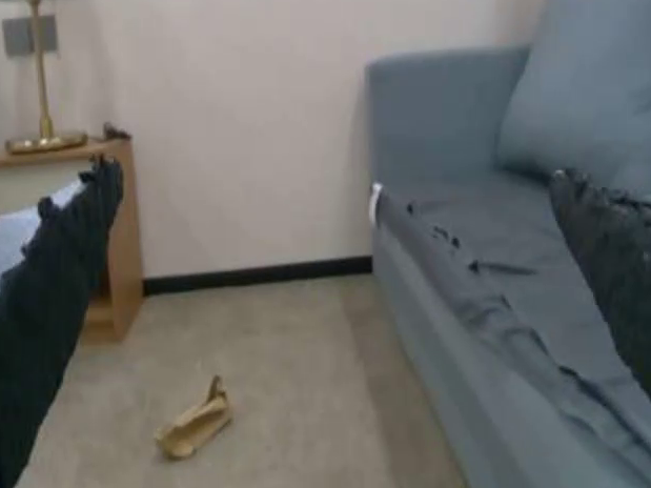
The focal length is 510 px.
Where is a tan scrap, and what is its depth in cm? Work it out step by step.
Location: (196, 424)
Endpoints: (186, 411), (213, 437)
Apparent size = √((213 - 186)² + (437 - 411)²) = 37 px
True size ≈ 7.5 cm
Distance from the camera = focal length × true size / apparent size = 510 × 7.5 / 37 = 103.4 cm
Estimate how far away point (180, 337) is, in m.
1.52
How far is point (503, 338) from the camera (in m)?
0.65
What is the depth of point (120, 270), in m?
1.58
